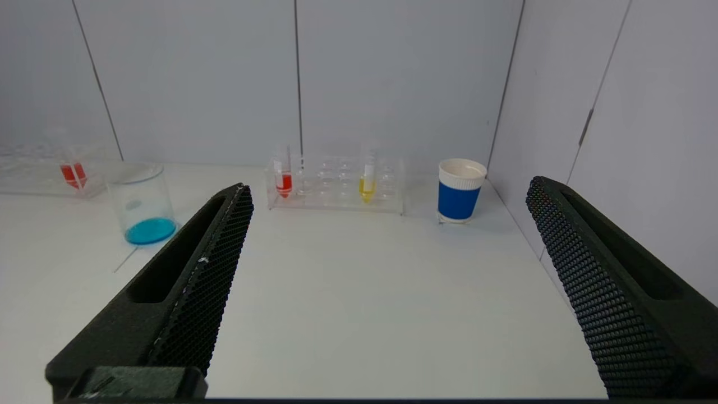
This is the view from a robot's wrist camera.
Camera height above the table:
33.0 centimetres
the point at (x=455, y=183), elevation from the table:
7.7 centimetres
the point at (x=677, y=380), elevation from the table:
27.2 centimetres
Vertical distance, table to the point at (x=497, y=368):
0.0 centimetres
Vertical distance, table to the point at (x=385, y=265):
0.0 centimetres
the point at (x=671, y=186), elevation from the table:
19.8 centimetres
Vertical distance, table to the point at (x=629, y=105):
24.4 centimetres
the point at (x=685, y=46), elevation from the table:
30.2 centimetres
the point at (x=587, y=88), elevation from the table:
24.3 centimetres
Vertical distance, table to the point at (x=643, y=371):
26.7 centimetres
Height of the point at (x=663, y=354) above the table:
27.4 centimetres
